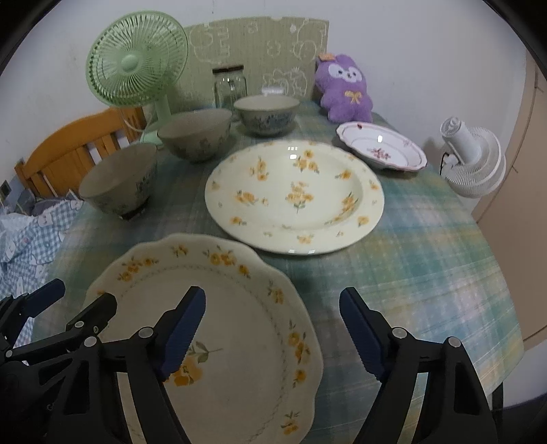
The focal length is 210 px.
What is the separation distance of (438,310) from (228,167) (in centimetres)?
29.7

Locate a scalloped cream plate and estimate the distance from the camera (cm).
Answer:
[239,290], 16.8 cm

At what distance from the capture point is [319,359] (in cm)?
11.4

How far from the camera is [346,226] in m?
0.185

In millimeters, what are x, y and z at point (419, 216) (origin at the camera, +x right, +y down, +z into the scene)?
(204, -25, 239)

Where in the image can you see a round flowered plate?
(294,194)

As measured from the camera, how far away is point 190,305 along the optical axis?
0.094 metres

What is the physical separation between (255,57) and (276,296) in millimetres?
583

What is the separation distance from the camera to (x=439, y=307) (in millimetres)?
158

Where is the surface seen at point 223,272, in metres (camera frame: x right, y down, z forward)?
(-0.041, 0.033, 0.175)

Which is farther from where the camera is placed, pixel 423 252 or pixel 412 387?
pixel 423 252

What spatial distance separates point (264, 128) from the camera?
1.111 feet

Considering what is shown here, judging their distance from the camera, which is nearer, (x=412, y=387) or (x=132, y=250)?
(x=412, y=387)

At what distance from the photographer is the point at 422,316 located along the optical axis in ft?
0.511

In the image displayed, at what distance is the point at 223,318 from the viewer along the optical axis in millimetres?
159

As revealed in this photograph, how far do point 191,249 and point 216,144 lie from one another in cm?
18.6

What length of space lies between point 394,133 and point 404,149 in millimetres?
45

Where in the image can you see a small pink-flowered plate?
(383, 147)

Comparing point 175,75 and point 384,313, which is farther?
point 175,75

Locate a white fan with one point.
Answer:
(471, 160)

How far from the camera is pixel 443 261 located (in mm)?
192
